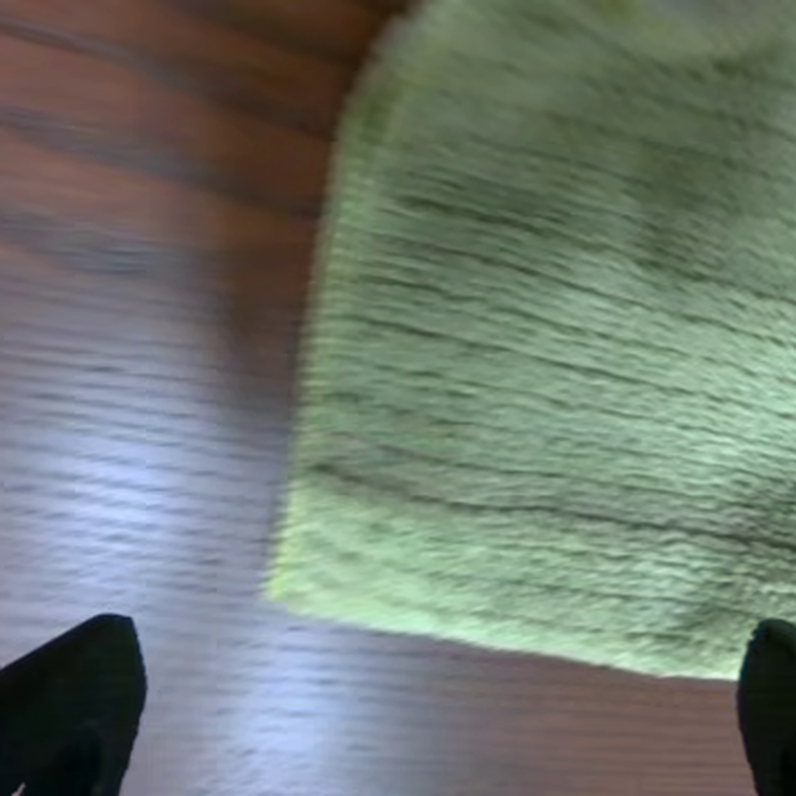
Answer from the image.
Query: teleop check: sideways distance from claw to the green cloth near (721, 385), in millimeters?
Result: 63mm to the right
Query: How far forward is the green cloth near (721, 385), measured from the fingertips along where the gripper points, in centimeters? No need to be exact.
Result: 7cm
